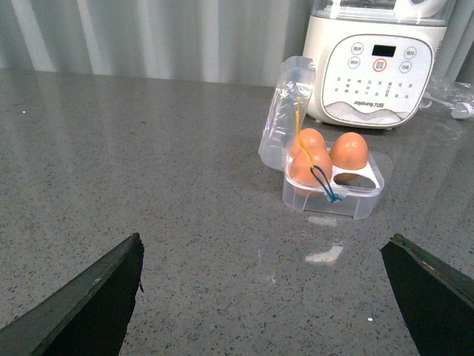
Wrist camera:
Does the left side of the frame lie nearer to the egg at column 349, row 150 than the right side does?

no

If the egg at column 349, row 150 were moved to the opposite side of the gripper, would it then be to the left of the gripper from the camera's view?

yes

